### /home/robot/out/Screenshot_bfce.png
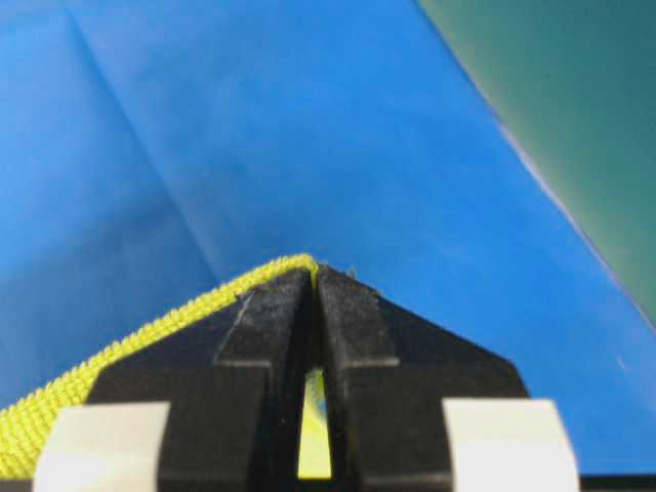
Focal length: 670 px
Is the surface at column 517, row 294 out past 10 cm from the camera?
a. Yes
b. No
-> a
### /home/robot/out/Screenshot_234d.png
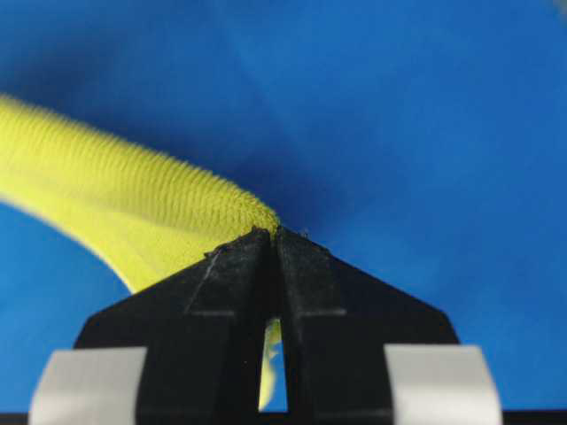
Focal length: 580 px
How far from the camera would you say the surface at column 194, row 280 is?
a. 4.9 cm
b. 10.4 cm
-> b
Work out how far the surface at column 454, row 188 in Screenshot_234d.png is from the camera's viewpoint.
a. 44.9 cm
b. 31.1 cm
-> b
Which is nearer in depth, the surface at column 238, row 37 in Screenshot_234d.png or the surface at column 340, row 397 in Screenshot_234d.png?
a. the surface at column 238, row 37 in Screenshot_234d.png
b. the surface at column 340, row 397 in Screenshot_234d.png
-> b
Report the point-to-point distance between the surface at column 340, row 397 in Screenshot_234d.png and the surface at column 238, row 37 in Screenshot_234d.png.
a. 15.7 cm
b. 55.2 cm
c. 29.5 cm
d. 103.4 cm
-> c
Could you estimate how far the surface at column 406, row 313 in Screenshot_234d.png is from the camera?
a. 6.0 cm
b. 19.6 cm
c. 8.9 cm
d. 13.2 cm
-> c
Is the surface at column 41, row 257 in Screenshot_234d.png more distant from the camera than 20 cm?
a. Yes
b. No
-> a
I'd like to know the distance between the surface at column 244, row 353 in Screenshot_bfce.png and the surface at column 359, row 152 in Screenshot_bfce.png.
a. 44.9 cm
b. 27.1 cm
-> b
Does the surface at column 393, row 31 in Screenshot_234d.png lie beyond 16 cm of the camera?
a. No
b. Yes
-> b
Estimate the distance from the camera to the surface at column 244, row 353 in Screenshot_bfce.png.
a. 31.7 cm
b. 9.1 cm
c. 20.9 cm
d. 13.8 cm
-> b
